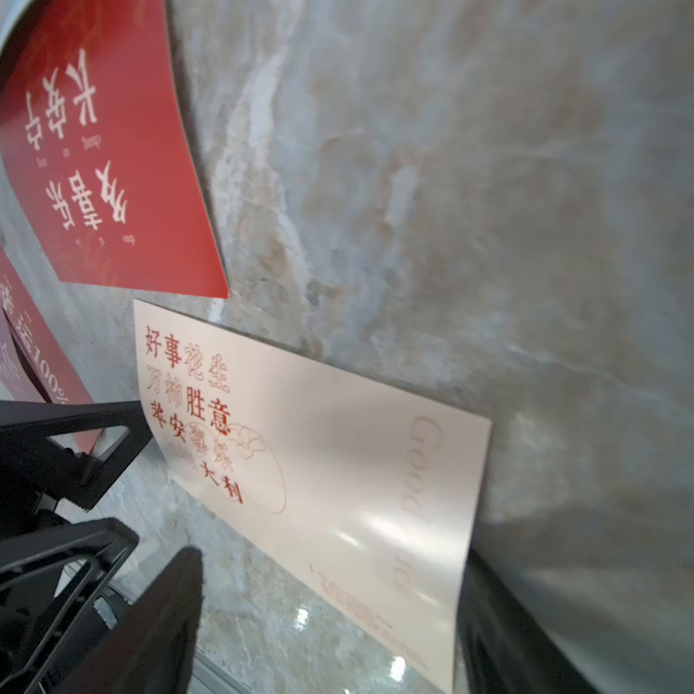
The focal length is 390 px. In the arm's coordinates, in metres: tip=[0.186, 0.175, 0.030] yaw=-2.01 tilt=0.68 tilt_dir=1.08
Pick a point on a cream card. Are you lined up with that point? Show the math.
Cream card: at (336, 465)
Spot straight below the gripper: (379, 515)
Gap right in the picture ~ -0.015 m
Gap up in the picture ~ 0.008 m
Picture right, in the arm's axes = (cos(yaw), sin(yaw)) = (cos(-2.01), sin(-2.01)) = (-0.425, -0.905)
Picture up, in the arm's axes = (-sin(yaw), cos(yaw)) = (0.905, -0.425)
Move = gap right * picture right + gap up * picture up = -0.015 * (-0.425, -0.905) + 0.008 * (0.905, -0.425) = (0.014, 0.010) m
New position = tip + move = (0.186, 0.175) + (0.014, 0.010) = (0.200, 0.185) m
Length of the move = sqrt(0.014**2 + 0.010**2) = 0.017 m
Lined up (within 0.02 m)? 0.017 < 0.02, so yes
